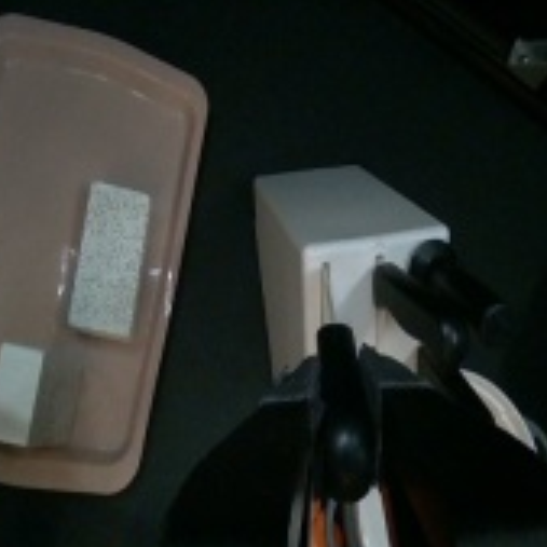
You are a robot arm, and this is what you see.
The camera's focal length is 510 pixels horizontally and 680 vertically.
**Between the point at (331,124) and the point at (46,347), how far is it in centimeters? Answer in JSON.**
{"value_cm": 23.5}

**how far away is the point at (234,380) from the camera in this shot
Use centimeters. Answer in JSON.**
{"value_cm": 35.1}

**Has the point at (176,186) got more than 70 centimetres of space between it and the camera? Answer in JSON.**
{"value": false}

